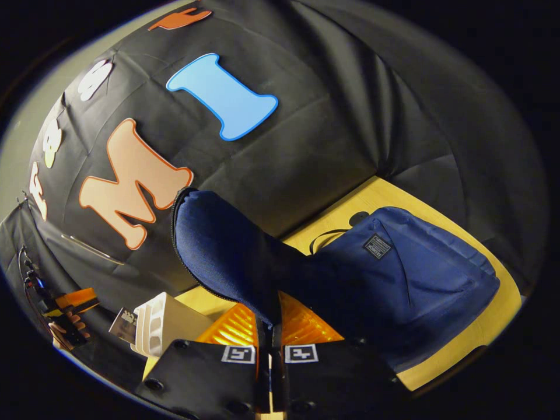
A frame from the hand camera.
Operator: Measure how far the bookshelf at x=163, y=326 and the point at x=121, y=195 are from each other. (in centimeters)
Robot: 41.1 centimeters
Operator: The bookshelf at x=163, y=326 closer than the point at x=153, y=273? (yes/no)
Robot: yes
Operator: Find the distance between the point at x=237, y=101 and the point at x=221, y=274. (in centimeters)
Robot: 42.4 centimeters
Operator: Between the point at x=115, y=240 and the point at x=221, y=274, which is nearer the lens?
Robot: the point at x=221, y=274
